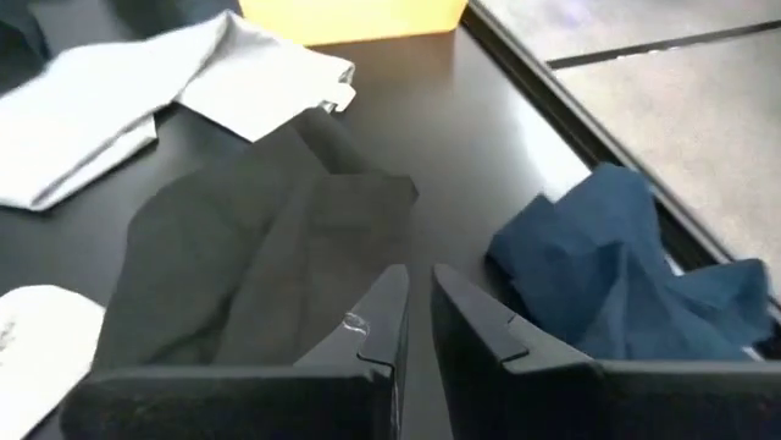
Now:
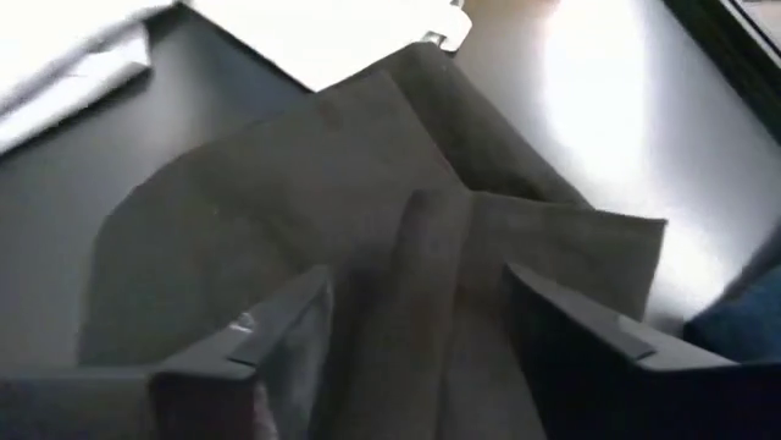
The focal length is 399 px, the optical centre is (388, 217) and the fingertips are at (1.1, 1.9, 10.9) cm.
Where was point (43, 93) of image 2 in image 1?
[100, 156]
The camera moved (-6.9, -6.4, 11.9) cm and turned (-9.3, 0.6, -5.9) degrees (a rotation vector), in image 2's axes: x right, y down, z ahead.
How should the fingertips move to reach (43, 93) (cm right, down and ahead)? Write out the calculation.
In image 1: (100, 156)
Lens distortion: small
Without the rotation = (100, 156) rotated by (9.3, -0.6, 5.9) degrees = (92, 55)
Shift in x = 92 - 43 = 49 px
Pixels from centre = 92 - 388 = -296 px
Depth = (focal length · move right - pixels from centre · move ahead) / shift = (399 · (-6.9) - (-296) · 11.9) / 49 = (-2753.1 - (-3522.4)) / 49 = 769.3 / 49 = 15.7 cm
Right of the camera ≈ -13.8 cm
Down from the camera ≈ -4.9 cm
From the fingertips = (right, down, depth) - fingertips = (-13.8, -4.9, 15.7) - (1.1, 1.9, 10.9) = (-14.9, -6.8, 4.8) cm
Between the fingers? no
